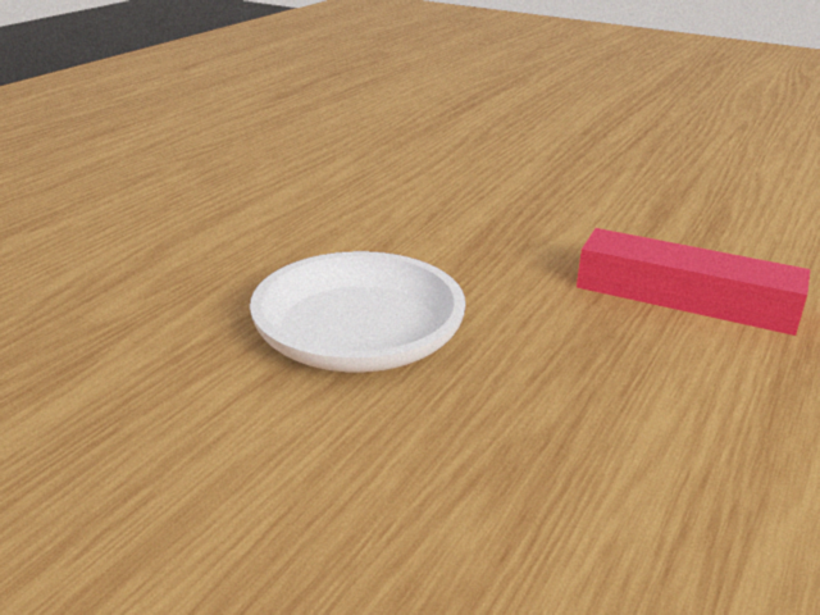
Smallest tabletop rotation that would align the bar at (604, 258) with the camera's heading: 66 deg
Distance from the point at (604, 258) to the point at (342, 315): 116 mm
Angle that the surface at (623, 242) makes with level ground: 0 deg
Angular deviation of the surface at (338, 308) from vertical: 90 deg
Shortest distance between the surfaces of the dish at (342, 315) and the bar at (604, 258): 61 mm
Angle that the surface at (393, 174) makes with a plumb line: 90 deg
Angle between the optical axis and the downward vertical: 60 deg
